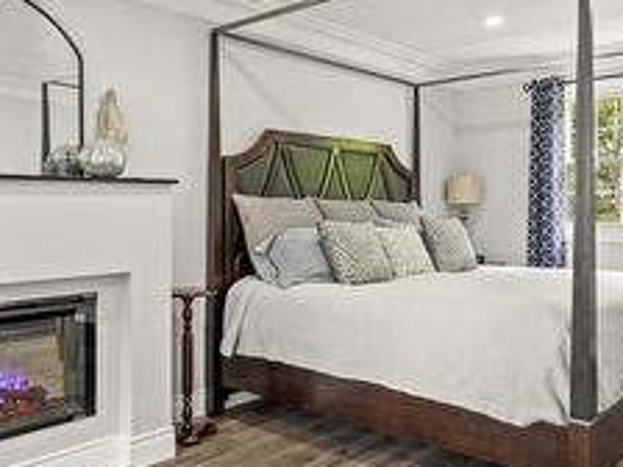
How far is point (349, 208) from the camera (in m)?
4.225
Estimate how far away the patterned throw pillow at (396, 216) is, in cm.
450.8
